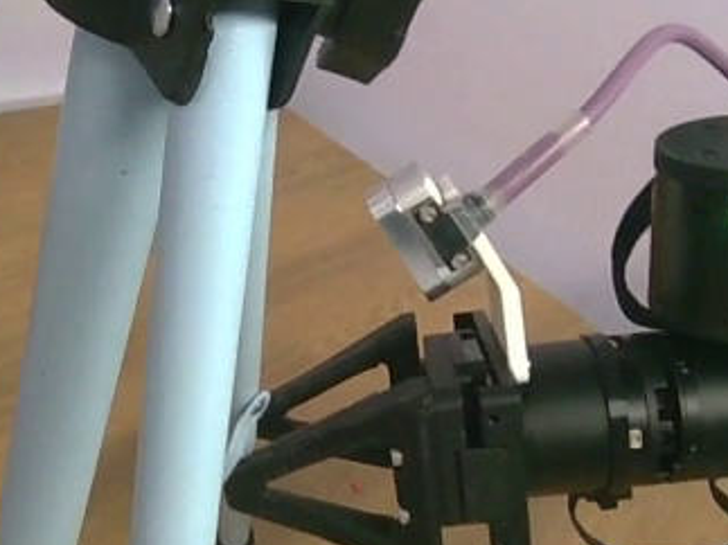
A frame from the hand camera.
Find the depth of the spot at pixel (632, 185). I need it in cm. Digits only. 70.9
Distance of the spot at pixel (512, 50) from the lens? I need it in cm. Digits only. 74.1
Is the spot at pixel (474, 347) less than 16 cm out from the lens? No
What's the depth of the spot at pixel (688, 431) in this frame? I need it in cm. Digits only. 29.1
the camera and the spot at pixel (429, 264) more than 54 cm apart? No
